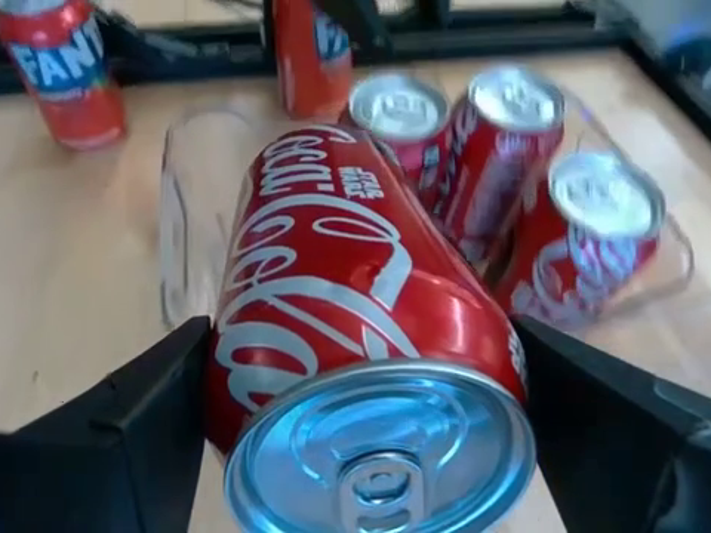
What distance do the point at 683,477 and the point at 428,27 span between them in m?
0.550

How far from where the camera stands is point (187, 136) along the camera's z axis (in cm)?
42.1

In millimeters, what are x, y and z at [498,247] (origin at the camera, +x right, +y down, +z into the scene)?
(82, -11, 283)

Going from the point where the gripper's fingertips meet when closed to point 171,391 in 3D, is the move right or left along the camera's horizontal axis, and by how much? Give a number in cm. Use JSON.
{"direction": "left", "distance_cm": 3.2}

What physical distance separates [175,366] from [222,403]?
11 mm

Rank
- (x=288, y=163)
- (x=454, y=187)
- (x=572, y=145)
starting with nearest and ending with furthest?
1. (x=288, y=163)
2. (x=454, y=187)
3. (x=572, y=145)

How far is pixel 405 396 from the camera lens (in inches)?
2.96

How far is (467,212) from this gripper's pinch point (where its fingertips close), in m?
0.219

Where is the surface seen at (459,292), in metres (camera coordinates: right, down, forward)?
(0.018, 0.005, 0.085)

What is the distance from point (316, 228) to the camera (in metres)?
0.097

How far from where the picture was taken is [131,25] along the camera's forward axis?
42.4cm

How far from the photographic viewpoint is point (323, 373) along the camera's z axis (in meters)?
0.072

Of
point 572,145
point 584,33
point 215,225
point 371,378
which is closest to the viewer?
point 371,378

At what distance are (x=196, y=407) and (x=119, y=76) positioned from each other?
18.31 inches

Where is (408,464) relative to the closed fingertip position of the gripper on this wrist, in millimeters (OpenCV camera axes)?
(5, 13, -30)

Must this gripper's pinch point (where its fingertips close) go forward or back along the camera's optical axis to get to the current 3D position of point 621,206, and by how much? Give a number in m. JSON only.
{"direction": "forward", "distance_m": 0.121}

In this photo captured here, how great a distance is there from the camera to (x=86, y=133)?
382 millimetres

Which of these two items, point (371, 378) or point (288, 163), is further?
point (288, 163)

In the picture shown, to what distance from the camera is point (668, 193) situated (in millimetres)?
421

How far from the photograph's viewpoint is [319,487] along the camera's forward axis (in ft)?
0.269

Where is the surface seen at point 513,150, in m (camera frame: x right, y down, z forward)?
(0.085, -0.063, 0.266)

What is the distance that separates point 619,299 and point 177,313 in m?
0.311

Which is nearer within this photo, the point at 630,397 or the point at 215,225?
the point at 630,397

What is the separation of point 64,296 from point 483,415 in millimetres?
326

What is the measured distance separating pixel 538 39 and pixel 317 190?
20.14 inches

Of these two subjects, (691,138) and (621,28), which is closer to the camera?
(691,138)

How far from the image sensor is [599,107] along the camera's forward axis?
48.6cm
